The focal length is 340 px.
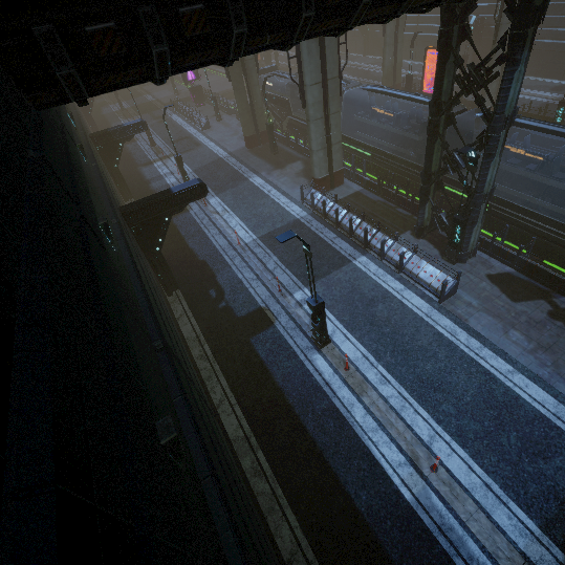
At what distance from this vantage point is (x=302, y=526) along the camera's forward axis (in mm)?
9510

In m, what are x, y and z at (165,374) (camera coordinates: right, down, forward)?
(-2.20, 1.72, 6.53)

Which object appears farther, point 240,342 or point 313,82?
point 313,82

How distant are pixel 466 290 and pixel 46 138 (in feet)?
48.6

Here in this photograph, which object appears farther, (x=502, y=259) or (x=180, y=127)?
(x=180, y=127)

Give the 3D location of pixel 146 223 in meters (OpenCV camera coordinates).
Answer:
(-5.71, -2.50, 14.22)

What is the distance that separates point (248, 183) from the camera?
24105 mm

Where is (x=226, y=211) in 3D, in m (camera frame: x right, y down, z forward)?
(-3.61, -4.70, 21.87)

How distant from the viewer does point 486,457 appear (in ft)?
32.2

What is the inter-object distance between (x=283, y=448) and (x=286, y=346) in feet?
12.4

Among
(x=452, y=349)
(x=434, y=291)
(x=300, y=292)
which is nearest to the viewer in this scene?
(x=452, y=349)

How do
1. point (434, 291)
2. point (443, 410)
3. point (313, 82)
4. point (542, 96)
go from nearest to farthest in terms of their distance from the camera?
point (443, 410)
point (434, 291)
point (313, 82)
point (542, 96)

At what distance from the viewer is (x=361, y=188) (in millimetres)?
21325

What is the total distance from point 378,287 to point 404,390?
490cm

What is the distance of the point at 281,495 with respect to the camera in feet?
33.2

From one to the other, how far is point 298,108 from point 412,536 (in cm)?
2881

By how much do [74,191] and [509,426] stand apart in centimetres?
1281

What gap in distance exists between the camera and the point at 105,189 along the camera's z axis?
13022 millimetres

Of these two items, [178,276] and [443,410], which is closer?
[443,410]

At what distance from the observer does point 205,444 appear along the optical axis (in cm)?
556

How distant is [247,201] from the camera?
2231 centimetres

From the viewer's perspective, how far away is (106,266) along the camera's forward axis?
4750 millimetres

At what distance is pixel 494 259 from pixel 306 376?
10.3m
